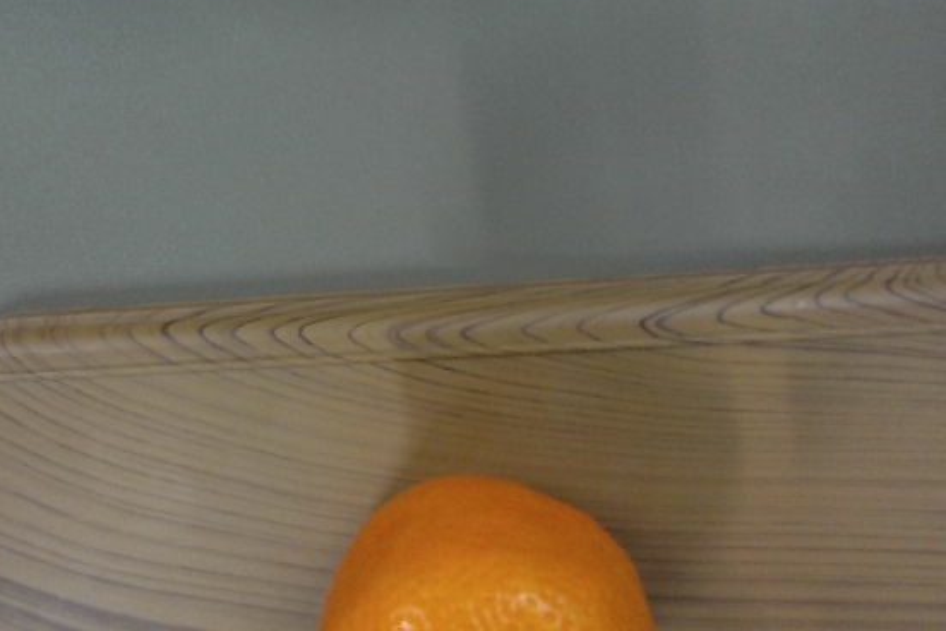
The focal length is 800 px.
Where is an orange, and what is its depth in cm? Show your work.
Location: (463, 552)
Endpoints: (347, 553), (626, 553)
Span in pixels = 626 - 347 = 279 px
True span ~ 5.8 cm
Depth = focal length * true span / span in pixels = 800 * 5.8 / 279 = 16.6 cm
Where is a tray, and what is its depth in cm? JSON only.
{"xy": [167, 467], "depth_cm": 19.3}
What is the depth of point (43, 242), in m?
0.206
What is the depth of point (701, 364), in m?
0.183
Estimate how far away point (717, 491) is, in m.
0.184
